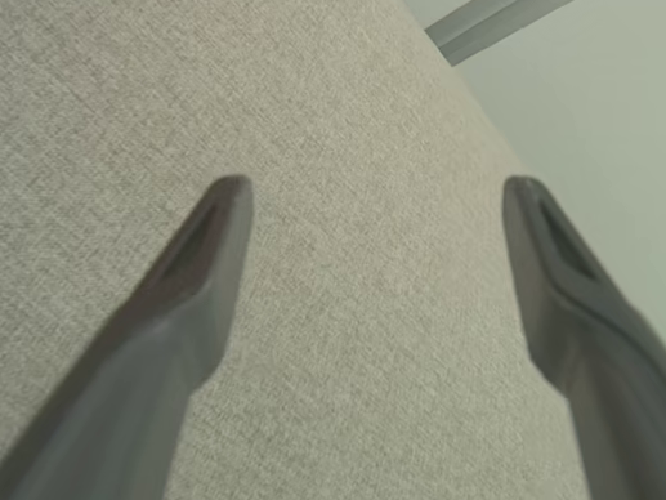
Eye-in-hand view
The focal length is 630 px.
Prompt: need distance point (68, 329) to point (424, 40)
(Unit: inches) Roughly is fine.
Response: I'd say 12 in.

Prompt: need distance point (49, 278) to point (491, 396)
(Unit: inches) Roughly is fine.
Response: I'd say 8 in.

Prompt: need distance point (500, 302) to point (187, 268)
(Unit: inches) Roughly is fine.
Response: I'd say 11 in.

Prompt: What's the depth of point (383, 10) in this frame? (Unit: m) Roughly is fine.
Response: Estimated at 0.37 m.

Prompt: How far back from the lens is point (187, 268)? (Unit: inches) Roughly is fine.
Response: Maybe 3 in.

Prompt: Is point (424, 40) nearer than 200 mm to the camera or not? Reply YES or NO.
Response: NO

